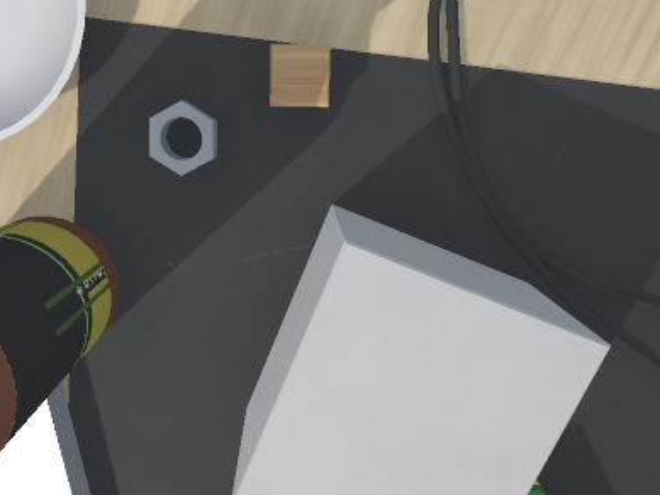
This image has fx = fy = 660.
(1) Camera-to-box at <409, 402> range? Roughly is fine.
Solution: Close to 22 cm.
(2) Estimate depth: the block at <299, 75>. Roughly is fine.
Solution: Around 26 cm.
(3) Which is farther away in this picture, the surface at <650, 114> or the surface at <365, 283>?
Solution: The surface at <650, 114> is the more distant one.
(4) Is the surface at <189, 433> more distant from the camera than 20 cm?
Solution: Yes.
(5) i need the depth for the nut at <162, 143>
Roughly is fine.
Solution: Close to 27 cm.
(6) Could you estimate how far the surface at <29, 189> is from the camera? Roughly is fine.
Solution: That's 28 cm.
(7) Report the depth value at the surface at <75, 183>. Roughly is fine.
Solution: It's roughly 28 cm from the lens.
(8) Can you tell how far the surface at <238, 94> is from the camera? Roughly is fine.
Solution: It's roughly 28 cm from the lens.
